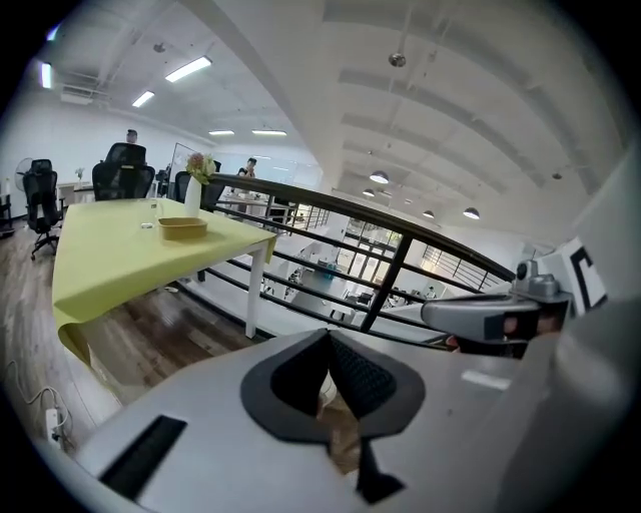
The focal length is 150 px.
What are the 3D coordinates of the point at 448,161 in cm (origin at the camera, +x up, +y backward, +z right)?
(267.1, -313.4, 357.7)

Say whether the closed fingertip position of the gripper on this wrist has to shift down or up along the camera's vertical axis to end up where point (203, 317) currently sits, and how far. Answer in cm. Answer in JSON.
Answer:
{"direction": "down", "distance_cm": 40.8}

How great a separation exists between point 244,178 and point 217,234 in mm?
506

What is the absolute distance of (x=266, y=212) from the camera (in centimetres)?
214.6

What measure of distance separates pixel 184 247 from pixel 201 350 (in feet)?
2.583

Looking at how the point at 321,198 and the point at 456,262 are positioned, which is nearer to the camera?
the point at 321,198

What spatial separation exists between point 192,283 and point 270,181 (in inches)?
43.27

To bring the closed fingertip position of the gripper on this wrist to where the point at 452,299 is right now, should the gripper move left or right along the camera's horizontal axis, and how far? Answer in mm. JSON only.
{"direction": "right", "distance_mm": 121}

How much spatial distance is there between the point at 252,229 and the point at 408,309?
8.620ft

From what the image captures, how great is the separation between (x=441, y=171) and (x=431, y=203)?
186.8 cm

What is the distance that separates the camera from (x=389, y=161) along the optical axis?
4.367m

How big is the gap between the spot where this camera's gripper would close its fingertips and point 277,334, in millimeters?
1008

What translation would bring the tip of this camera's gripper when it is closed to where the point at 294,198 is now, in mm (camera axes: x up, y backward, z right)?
(367, -685, -157)

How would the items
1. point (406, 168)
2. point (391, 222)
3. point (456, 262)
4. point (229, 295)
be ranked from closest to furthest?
point (391, 222) < point (229, 295) < point (406, 168) < point (456, 262)

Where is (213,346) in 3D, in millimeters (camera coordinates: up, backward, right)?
(-578, -759, -689)

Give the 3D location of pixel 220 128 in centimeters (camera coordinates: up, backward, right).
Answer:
(442.3, -373.5, -351.4)

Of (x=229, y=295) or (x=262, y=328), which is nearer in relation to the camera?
(x=262, y=328)

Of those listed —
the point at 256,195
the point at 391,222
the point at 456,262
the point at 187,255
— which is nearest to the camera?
the point at 187,255

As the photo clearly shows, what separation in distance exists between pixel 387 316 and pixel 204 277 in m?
1.509

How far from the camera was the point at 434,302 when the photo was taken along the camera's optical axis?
127mm

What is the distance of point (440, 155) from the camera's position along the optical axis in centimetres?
309.4

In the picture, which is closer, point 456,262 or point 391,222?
point 391,222

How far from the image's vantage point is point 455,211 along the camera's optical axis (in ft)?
16.664

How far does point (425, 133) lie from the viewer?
2632mm

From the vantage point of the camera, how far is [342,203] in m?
0.752

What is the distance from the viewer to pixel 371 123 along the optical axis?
9.891ft

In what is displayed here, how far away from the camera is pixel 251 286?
0.791m
